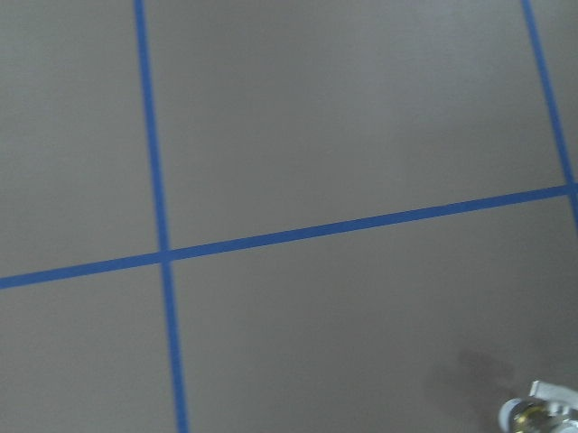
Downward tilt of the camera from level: 80°
